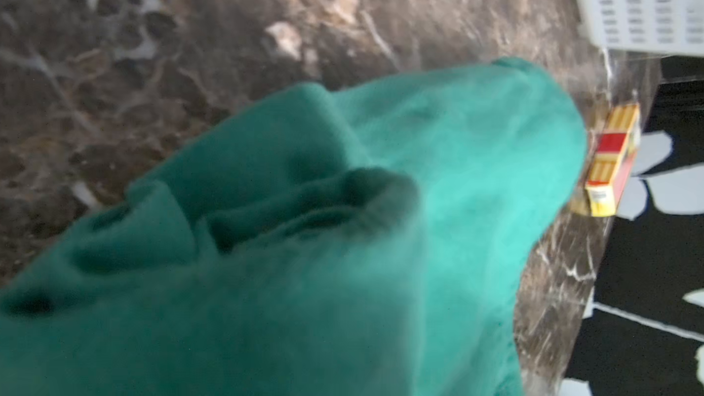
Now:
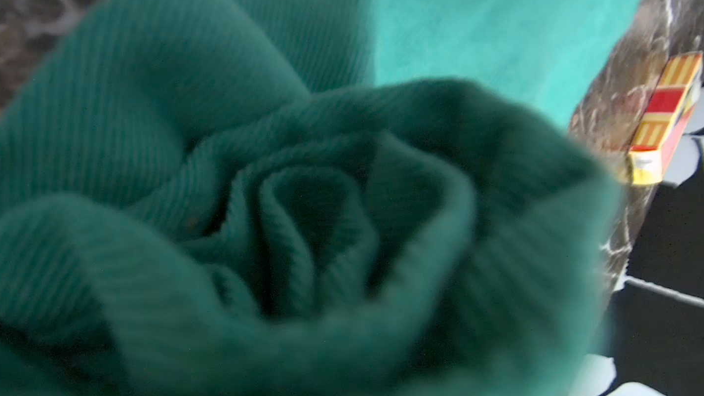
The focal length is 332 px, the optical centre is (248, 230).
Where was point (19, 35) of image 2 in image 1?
[108, 58]
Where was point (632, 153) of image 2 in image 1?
[588, 188]
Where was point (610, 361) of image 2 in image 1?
[586, 384]
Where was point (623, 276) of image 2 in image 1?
[591, 303]
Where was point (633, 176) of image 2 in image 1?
[591, 208]
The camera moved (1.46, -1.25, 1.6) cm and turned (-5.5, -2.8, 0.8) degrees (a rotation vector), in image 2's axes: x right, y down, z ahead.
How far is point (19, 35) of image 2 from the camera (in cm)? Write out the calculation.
Same point in image 1: (108, 58)
Lens distortion: small, but non-square pixels can throw off triangulation
Depth ≈ 7.0 cm
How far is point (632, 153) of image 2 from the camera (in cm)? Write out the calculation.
Same point in image 1: (588, 188)
Lens distortion: small
Corrected for the turn = (588, 188) rotated by (5.5, 2.8, -0.8) degrees = (629, 147)
Shift in y = 147 − 153 = -6 px, too small to triangulate
Depth ≈ 32.2 cm
